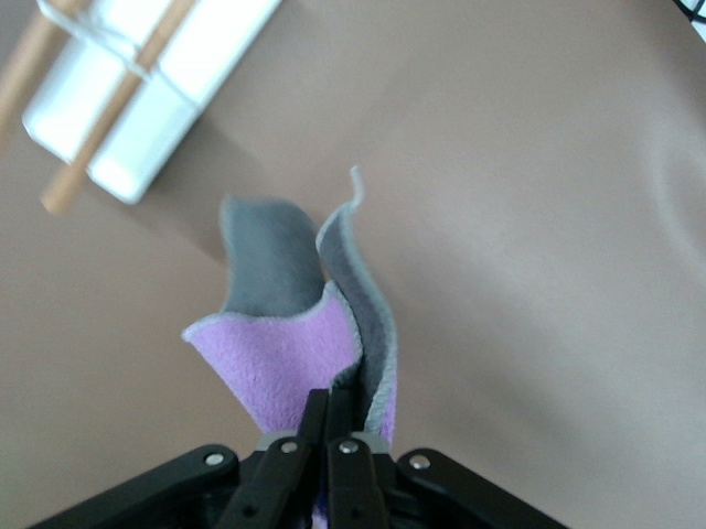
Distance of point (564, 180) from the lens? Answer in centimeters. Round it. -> It's roughly 43 cm from the lens.
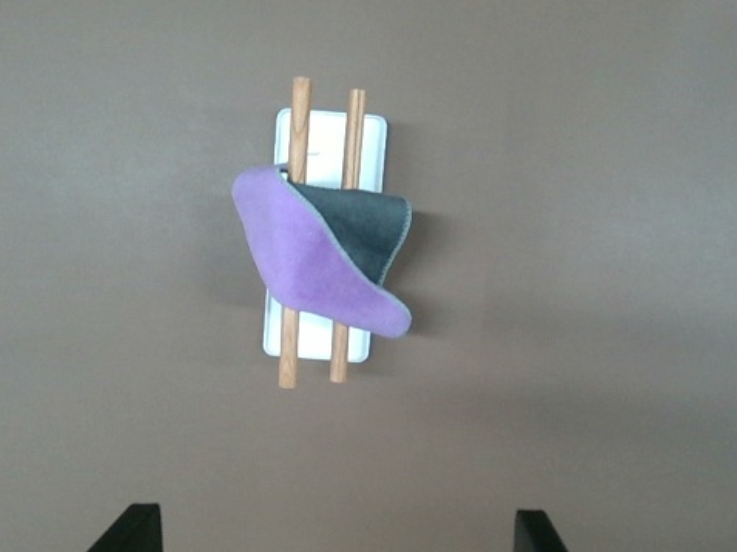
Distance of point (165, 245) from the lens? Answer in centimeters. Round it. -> It's roughly 59 cm from the lens.
